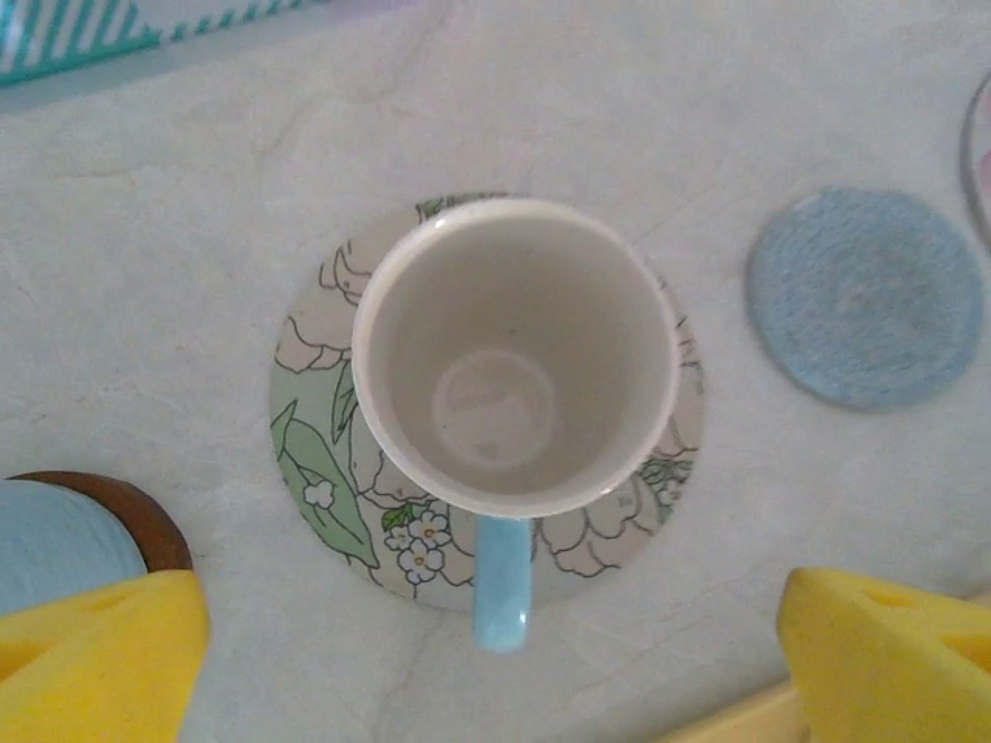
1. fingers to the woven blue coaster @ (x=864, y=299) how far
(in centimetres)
25.5 centimetres.
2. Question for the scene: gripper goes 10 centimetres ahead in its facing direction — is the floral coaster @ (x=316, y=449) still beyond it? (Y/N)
Y.
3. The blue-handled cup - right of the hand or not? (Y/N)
Y.
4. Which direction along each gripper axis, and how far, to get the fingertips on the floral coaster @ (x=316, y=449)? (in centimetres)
Left: 7.0 centimetres, down: 6.4 centimetres and forward: 14.1 centimetres.
